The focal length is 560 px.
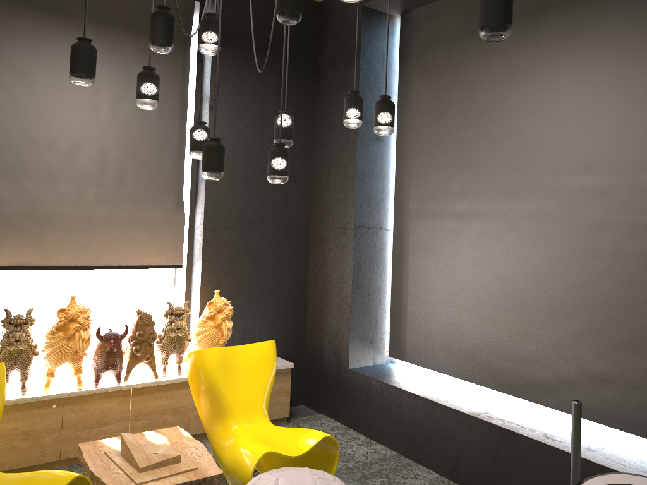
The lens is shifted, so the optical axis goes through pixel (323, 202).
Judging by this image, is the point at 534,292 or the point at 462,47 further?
the point at 462,47

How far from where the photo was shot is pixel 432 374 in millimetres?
4736

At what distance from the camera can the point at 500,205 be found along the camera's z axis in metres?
4.15

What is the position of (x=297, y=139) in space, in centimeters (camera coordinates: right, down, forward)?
(-25, -60, 537)

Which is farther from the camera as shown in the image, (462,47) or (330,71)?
(330,71)

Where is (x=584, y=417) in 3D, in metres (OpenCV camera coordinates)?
(1.65, 1.36, 3.54)

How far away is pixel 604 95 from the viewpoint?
355 centimetres

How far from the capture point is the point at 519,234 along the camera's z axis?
4000 millimetres

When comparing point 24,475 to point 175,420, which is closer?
point 24,475

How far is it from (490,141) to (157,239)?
9.38ft

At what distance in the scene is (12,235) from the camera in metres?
4.15

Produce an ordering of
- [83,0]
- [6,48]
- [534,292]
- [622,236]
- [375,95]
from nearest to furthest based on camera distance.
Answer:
[622,236], [534,292], [6,48], [83,0], [375,95]

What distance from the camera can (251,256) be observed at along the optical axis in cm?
507

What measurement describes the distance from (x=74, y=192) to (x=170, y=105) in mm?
1102

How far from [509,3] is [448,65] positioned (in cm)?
262

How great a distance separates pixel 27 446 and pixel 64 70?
108 inches

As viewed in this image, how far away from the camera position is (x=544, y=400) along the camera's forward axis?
3.77 metres

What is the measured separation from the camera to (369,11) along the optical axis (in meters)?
5.02

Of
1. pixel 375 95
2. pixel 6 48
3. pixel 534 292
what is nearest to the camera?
pixel 534 292

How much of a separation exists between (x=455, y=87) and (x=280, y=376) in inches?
112

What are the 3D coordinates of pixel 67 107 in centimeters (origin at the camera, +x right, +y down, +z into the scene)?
(-202, -74, 441)

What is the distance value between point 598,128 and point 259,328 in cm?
324

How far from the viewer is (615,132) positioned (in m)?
3.47
